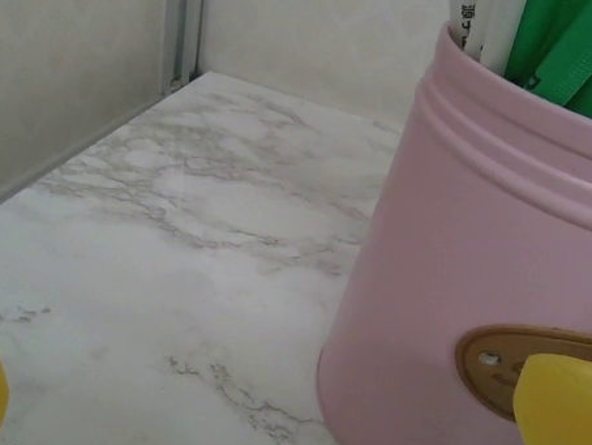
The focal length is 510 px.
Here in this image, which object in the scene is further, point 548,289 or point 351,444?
point 351,444

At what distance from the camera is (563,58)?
0.361ft

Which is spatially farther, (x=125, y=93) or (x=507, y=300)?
(x=125, y=93)

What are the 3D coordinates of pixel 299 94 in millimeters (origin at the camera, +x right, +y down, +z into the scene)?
(3, -134, 535)

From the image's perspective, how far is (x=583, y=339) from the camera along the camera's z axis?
0.137 meters

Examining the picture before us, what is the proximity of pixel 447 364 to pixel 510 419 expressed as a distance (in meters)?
0.024

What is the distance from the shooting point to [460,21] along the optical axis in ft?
0.469

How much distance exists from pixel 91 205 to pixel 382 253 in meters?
0.202

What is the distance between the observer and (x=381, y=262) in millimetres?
173

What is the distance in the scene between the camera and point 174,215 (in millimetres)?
310

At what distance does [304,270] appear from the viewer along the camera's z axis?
29.4 centimetres

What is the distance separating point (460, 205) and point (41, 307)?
0.196 m

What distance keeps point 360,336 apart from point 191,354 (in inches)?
3.37

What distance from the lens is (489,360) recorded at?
0.149m

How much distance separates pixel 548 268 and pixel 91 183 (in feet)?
0.901

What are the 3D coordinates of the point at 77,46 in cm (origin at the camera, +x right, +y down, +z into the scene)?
(-17.1, -13.8, 38.4)

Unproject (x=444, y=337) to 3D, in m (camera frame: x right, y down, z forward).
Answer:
(0.043, 0.034, 0.155)

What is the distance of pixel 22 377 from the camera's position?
0.204 metres

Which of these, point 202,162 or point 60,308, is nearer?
point 60,308

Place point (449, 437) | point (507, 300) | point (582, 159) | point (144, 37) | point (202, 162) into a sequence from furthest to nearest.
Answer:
1. point (144, 37)
2. point (202, 162)
3. point (449, 437)
4. point (507, 300)
5. point (582, 159)

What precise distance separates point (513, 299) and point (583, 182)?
3.6cm

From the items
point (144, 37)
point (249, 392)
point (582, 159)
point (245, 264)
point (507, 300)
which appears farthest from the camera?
point (144, 37)

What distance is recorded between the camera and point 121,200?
31.3 centimetres
